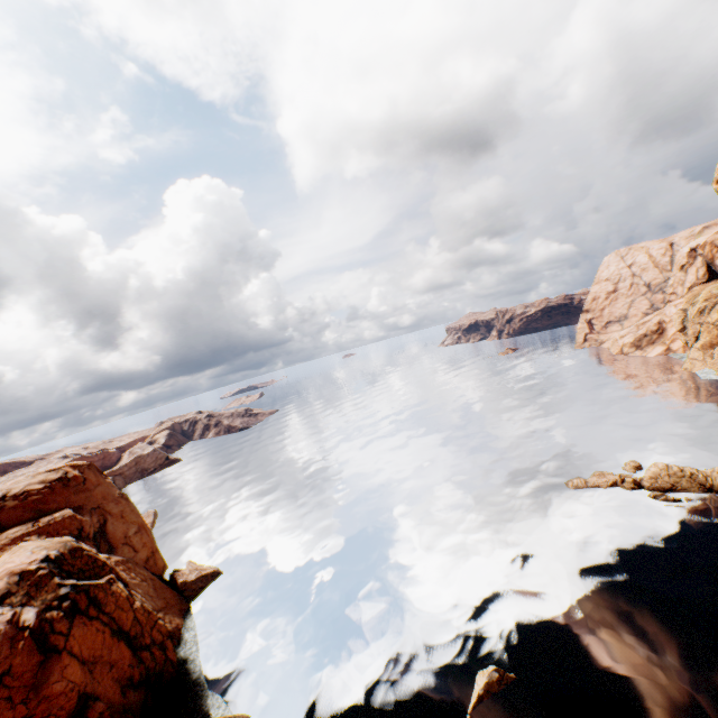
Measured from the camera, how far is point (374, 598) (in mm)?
35781

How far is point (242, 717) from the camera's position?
27281 mm

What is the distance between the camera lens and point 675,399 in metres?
60.5

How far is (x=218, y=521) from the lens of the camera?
211 feet

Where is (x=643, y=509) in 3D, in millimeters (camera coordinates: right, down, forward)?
(29583, 15696, 37344)

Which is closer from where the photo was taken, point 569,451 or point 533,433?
point 569,451

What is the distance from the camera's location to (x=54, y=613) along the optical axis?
2539cm

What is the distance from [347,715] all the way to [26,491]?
42.6m

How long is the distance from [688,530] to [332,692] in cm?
3434

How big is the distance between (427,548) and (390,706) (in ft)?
55.4

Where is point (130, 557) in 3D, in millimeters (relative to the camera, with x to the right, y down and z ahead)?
(-29730, 25786, 46750)

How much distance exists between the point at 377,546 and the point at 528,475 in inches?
922

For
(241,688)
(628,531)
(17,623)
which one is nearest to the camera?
(17,623)

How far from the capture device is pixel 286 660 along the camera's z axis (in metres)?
31.6

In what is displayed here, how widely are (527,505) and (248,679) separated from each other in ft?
112

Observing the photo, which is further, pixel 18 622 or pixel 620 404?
pixel 620 404

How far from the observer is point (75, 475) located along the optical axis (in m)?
46.8

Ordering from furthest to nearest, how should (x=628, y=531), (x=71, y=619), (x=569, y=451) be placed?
(x=569, y=451) > (x=628, y=531) > (x=71, y=619)

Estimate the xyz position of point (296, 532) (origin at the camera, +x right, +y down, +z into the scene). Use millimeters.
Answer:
(-9149, 25468, 52750)

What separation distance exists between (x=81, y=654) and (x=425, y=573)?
2896cm

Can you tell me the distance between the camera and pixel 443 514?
46719 millimetres

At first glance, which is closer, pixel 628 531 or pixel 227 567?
pixel 628 531

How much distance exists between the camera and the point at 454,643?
1129 inches
